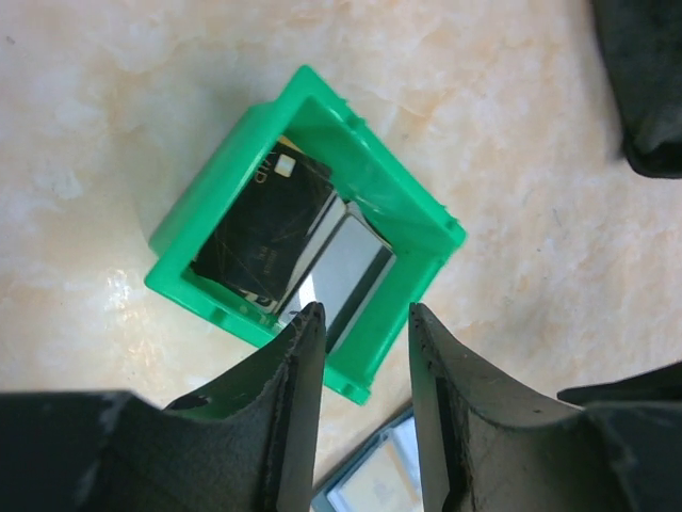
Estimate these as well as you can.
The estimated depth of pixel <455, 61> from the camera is 345 mm.
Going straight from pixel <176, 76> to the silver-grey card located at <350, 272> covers 158 mm.
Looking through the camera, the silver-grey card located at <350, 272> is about 317 mm away.
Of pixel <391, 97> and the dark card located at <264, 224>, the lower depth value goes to the dark card located at <264, 224>.
